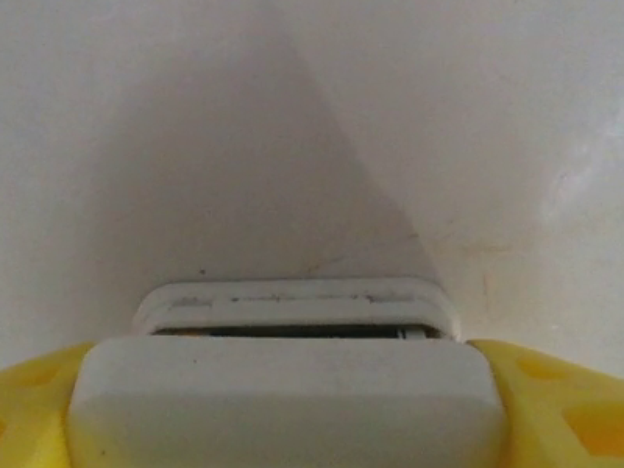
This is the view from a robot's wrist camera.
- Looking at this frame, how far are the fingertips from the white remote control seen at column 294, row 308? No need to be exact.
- roughly 0.01 meters
